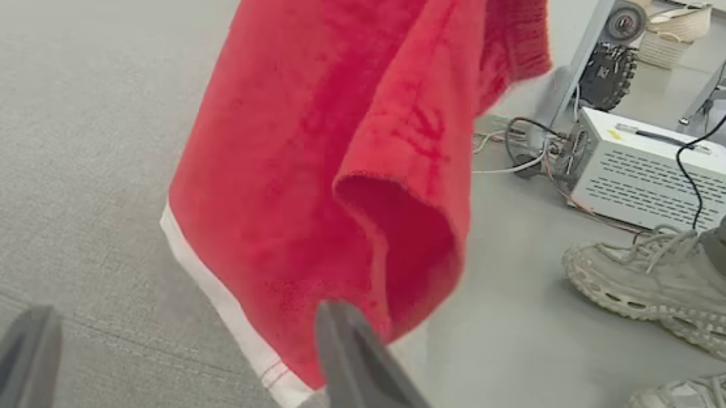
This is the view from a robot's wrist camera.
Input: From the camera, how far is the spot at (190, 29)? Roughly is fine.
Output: about 24 inches
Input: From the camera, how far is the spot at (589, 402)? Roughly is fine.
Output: about 36 inches
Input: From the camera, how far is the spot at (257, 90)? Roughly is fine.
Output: about 9 inches
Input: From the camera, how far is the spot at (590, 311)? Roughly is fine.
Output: about 44 inches
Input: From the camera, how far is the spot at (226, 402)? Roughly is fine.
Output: about 11 inches
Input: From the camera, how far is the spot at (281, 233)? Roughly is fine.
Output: about 9 inches
